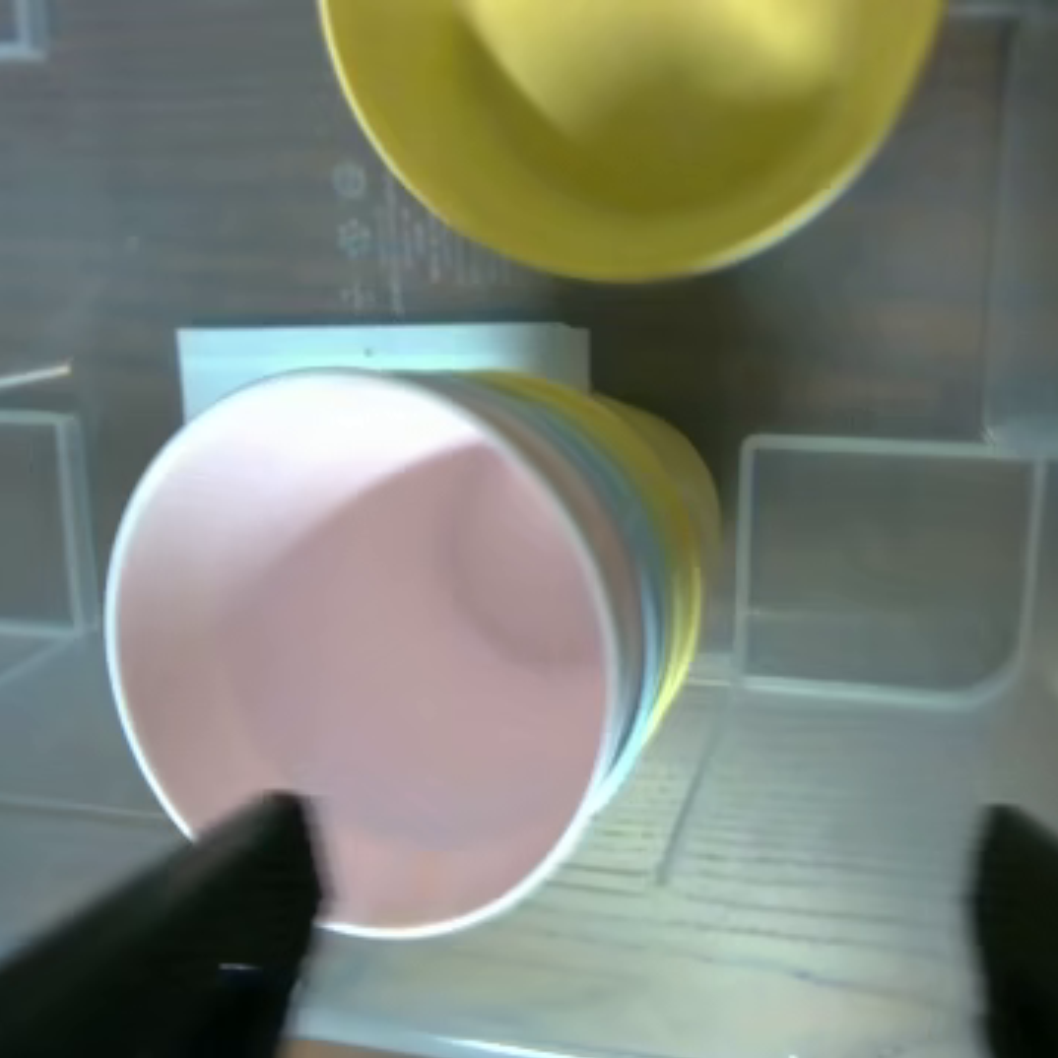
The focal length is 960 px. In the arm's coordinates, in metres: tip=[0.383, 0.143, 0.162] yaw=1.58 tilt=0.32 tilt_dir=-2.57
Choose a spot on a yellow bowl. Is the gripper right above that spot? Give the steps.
Yellow bowl: at (625, 134)
Where the gripper would land: (745, 557)
Error right in the image ≈ -0.029 m
Error up in the image ≈ 0.104 m
Image right, in the arm's axes = (cos(yaw), sin(yaw)) = (cos(1.58), sin(1.58)) = (-0.009, 1.000)
Image up, in the arm's axes = (-sin(yaw), cos(yaw)) = (-1.000, -0.009)
Move = error right × image right + error up × image up = -0.029 × (-0.009, 1.000) + 0.104 × (-1.000, -0.009) = (-0.104, -0.030) m
New position = tip + move = (0.383, 0.143) + (-0.104, -0.030) = (0.279, 0.113) m
Length of the move = √((-0.104)² + (-0.030)²) = 0.108 m
Lined up (within 0.02 m)? 0.108 ≥ 0.02, so no
